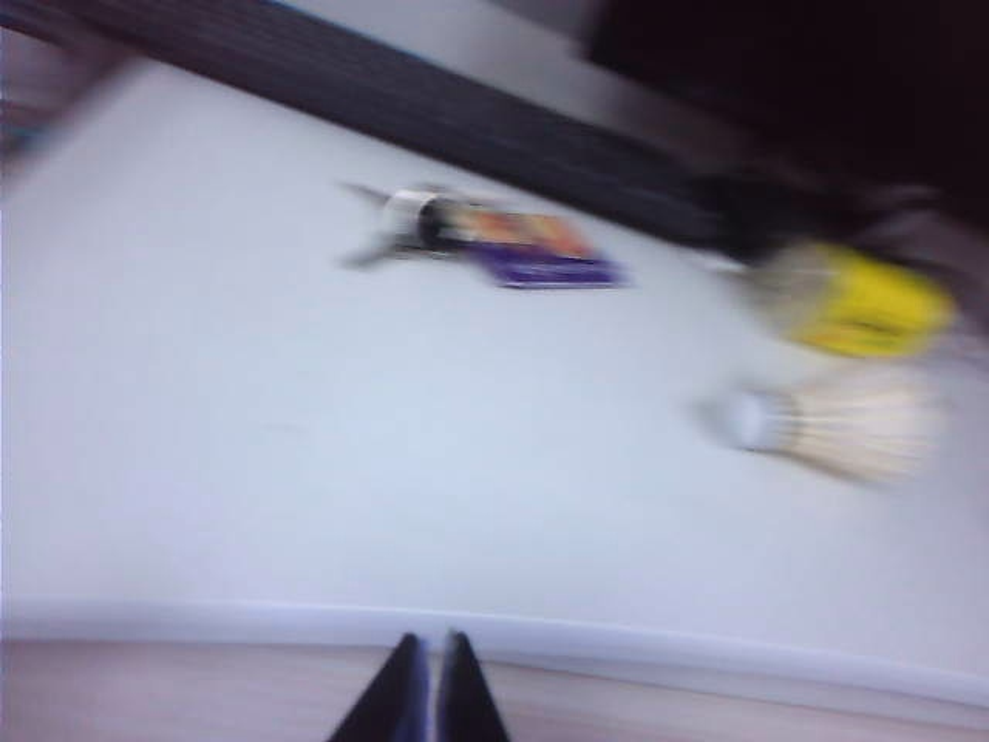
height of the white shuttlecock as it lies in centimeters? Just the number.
5.7
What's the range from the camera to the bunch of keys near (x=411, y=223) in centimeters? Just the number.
34.8
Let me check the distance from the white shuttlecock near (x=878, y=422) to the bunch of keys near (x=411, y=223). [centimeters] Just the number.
23.9
